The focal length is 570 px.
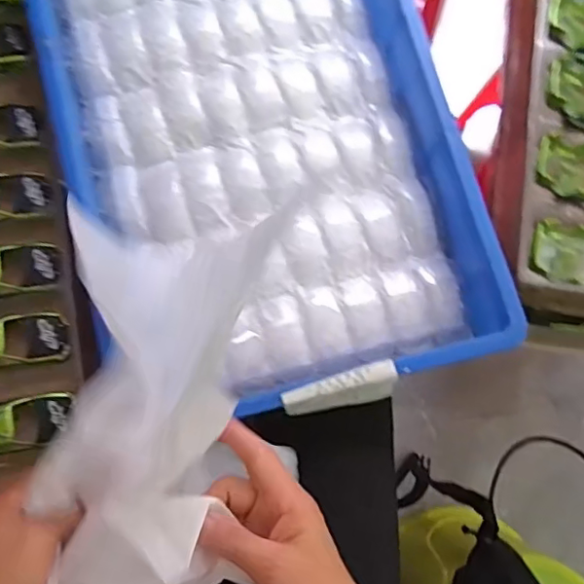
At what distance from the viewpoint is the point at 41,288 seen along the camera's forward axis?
0.568 m

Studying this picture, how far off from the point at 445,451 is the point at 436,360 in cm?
58.9

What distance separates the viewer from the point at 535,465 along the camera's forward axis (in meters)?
1.036

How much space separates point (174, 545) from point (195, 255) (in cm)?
29.9

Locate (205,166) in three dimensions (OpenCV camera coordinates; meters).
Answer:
(-0.088, -0.122, 0.585)

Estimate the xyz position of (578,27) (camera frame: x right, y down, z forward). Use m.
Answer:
(0.297, -0.271, 0.634)

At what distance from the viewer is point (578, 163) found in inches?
23.43

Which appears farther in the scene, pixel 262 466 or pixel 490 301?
pixel 490 301

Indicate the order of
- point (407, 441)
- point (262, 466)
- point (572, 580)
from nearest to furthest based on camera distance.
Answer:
1. point (262, 466)
2. point (572, 580)
3. point (407, 441)

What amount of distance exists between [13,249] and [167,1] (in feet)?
1.014

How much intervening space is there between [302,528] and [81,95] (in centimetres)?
48.7

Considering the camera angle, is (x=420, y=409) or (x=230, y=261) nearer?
(x=230, y=261)

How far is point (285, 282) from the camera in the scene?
54.9 centimetres

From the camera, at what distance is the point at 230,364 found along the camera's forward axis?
1.722 feet

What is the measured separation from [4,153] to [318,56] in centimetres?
35.1

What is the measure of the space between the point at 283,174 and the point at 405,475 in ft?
2.053

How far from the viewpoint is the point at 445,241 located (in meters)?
0.586

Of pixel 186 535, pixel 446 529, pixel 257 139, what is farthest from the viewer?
pixel 446 529

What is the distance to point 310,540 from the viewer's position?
33.9cm

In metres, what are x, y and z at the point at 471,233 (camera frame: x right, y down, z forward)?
(0.170, -0.052, 0.558)

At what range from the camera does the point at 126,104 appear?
60.1cm

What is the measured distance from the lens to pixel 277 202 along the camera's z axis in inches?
22.51

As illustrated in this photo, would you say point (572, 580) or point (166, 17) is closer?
point (166, 17)
